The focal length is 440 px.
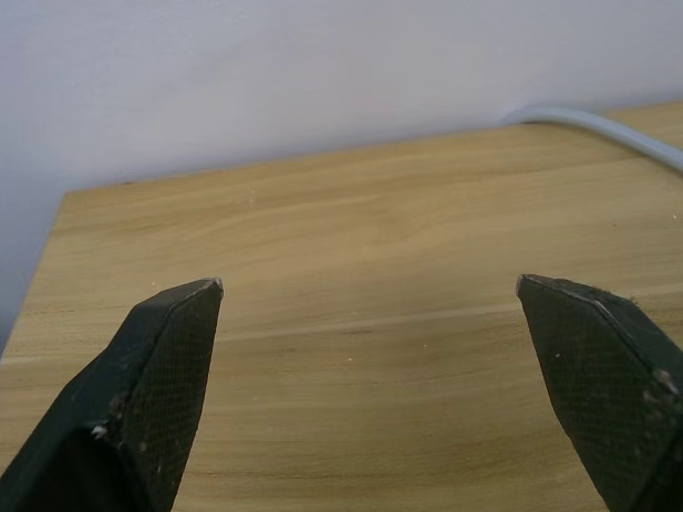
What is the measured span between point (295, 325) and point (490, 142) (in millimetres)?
124

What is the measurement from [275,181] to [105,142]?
96 mm

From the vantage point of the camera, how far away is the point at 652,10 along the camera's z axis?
0.178m

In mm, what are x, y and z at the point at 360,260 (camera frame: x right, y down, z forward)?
(7, 2, 185)

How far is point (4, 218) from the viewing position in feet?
0.904

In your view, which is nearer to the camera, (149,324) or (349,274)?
(149,324)

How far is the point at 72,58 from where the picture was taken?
0.631ft

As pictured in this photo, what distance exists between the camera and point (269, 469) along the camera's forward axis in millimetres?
144

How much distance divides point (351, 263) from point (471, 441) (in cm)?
8.2

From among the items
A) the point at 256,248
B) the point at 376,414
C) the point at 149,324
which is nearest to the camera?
the point at 149,324

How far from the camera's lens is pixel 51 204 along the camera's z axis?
0.265 metres

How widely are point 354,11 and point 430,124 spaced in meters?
0.067

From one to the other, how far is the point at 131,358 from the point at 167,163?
0.199 meters

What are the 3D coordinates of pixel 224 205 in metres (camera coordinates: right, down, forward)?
(-0.058, -0.025, 0.214)

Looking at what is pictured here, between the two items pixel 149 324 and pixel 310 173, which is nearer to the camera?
pixel 149 324

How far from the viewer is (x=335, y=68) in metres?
0.197

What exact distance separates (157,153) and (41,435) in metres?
0.204

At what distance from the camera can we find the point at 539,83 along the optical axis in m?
0.205

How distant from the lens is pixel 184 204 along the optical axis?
219 millimetres

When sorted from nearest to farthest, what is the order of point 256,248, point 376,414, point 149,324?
1. point 149,324
2. point 376,414
3. point 256,248

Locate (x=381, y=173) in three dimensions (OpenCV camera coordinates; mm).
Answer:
(18, -39, 207)

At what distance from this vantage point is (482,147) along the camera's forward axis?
206 millimetres
